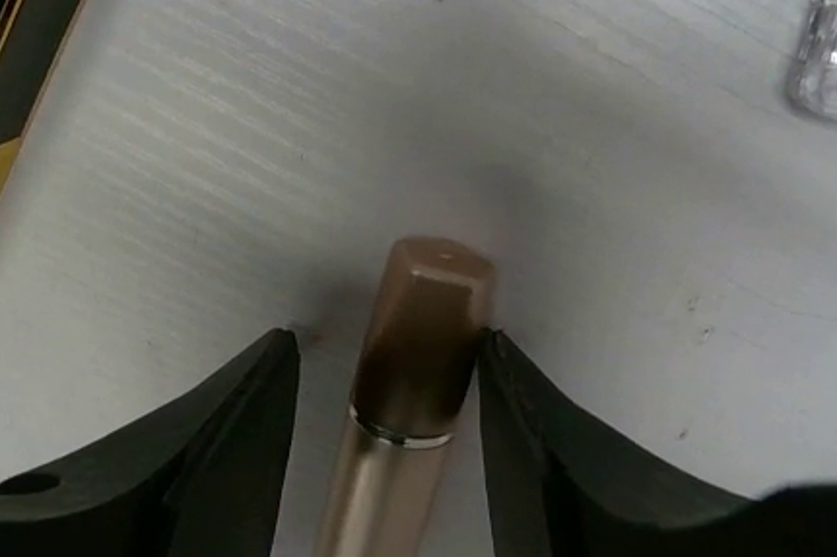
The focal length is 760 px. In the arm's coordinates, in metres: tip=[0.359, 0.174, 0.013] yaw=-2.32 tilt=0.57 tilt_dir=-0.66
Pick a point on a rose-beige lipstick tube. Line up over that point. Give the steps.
Rose-beige lipstick tube: pixel (432, 303)
Going straight down, the gripper lands at: (385, 350)
Gap right in the image ≈ 0.010 m
Gap up in the image ≈ 0.015 m
Image right, in the arm's axes = (cos(yaw), sin(yaw)) = (cos(-2.32), sin(-2.32)) = (-0.681, -0.732)
Image up, in the arm's axes = (-sin(yaw), cos(yaw)) = (0.732, -0.681)
Move = gap right × image right + gap up × image up = 0.010 × (-0.681, -0.732) + 0.015 × (0.732, -0.681) = (0.004, -0.018) m
New position = tip + move = (0.359, 0.174) + (0.004, -0.018) = (0.363, 0.156) m
Distance to move = √(0.004² + (-0.018)²) = 0.018 m
Lined up before the move (within 0.02 m)? 0.018 < 0.02, so yes
